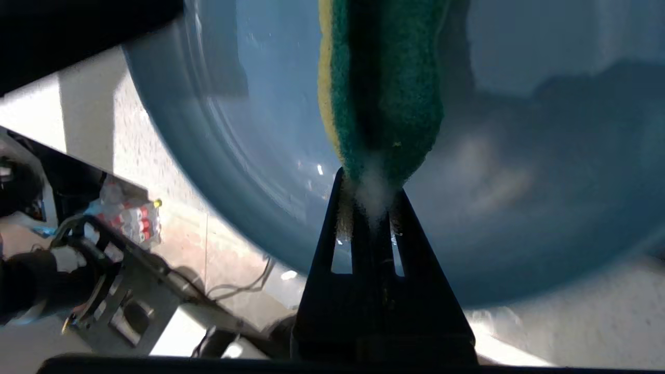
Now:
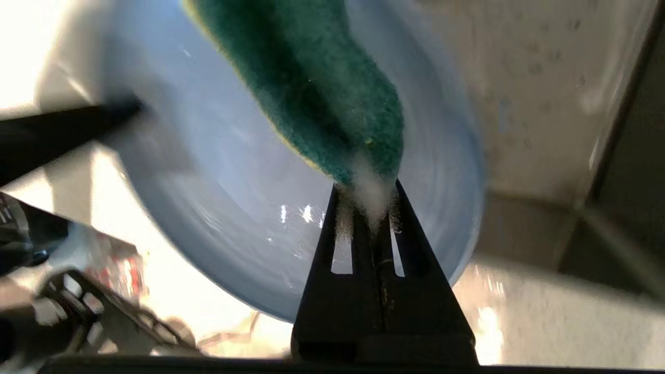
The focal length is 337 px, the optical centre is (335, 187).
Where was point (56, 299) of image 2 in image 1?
[76, 247]
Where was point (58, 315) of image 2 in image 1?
[78, 263]
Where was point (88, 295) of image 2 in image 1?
[109, 244]
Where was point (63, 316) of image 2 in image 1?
[83, 263]
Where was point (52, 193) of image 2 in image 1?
[65, 132]
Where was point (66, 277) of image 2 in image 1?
[86, 226]
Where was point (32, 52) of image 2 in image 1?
out of view
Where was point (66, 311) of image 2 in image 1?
[87, 260]
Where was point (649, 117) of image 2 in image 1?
out of view
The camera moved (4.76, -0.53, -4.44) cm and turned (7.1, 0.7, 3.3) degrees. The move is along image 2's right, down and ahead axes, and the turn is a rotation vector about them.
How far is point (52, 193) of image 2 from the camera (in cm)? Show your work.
Same point in image 1: (65, 132)
Lens distortion: small
With the camera's turn undone = (65, 132) rotated by (-7.1, -0.7, -3.3) degrees = (59, 190)
Disparity in x = 59 - 52 = 7 px, too small to triangulate
Depth by eye ≈ 44.6 cm
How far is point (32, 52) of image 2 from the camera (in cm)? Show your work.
Same point in image 1: out of view, so can't triangulate
Depth by eye ≈ 40.6 cm
